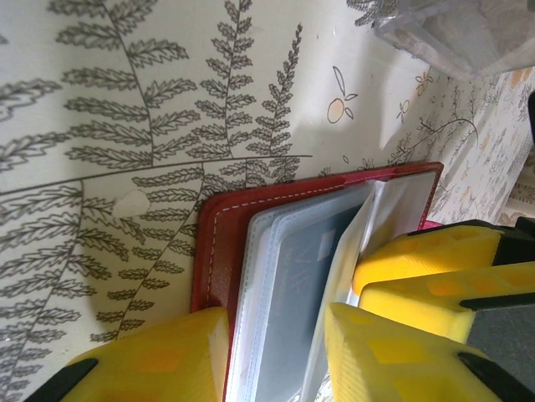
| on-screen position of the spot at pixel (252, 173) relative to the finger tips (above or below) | above |
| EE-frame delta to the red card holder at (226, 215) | left 1.3 cm, up 3.4 cm, forward 0.1 cm |
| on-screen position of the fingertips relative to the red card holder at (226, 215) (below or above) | below |
